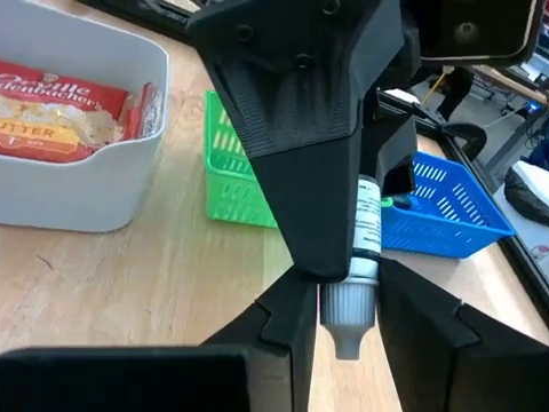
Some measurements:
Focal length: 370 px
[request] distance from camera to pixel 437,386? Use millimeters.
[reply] roughly 62 millimeters
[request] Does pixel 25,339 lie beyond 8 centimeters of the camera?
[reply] yes
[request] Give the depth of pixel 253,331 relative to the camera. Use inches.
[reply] roughly 2.5 inches
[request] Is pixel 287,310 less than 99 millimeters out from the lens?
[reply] yes
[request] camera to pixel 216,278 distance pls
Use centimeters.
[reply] roughly 25.5 centimeters
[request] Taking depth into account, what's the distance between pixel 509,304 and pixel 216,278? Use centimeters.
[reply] roughly 29.5 centimeters
